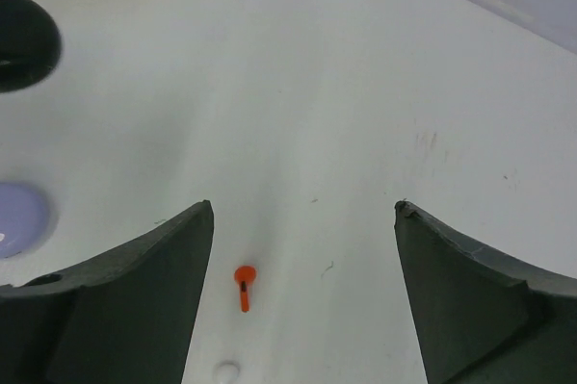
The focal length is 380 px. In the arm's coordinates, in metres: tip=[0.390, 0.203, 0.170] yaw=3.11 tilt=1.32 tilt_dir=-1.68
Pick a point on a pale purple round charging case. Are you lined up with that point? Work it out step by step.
Pale purple round charging case: at (24, 207)
Going straight down, the gripper lands at: (239, 266)
Offset right in the image ≈ -0.142 m
Offset up in the image ≈ 0.027 m
Image right, in the arm's axes = (cos(yaw), sin(yaw)) = (cos(3.11), sin(3.11)) = (-1.000, 0.032)
Image up, in the arm's axes = (-sin(yaw), cos(yaw)) = (-0.032, -1.000)
Move = offset right * image right + offset up * image up = -0.142 * (-1.000, 0.032) + 0.027 * (-0.032, -1.000) = (0.141, -0.032) m
Target = tip + move = (0.390, 0.203) + (0.141, -0.032) = (0.531, 0.171) m
Distance to move = sqrt(0.141^2 + (-0.032)^2) = 0.145 m
Lined up (within 0.02 m)? 0.145 >= 0.02, so no
